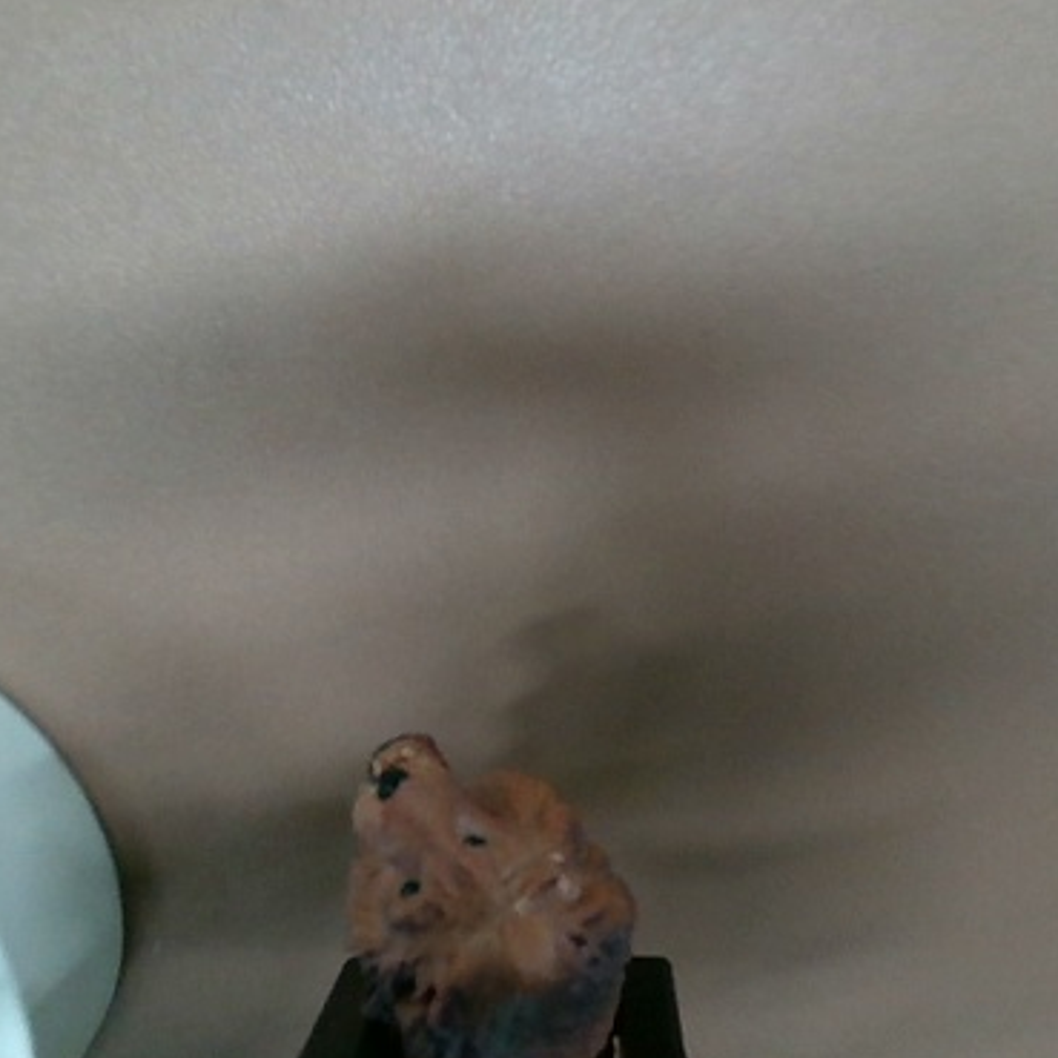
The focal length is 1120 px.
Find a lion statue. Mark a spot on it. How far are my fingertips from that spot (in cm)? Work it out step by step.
Where the fingertips would meet: pixel (504, 1023), depth ≈ 16.4 cm
Lion statue: pixel (485, 950), depth ≈ 13.5 cm
Ahead = object depth - fingertip depth = 13.5 - 16.4 = -2.9 cm
Right of the fingertips ≈ 0.0 cm
Down from the fingertips ≈ -2.0 cm
Distance = sqrt(ahead^2 + right^2 + down^2) = sqrt((-2.9)^2 + 0.0^2 + (-2.0)^2) = 3.5 cm
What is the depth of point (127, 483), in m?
0.17
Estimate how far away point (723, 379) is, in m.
0.17
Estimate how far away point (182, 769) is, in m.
0.19
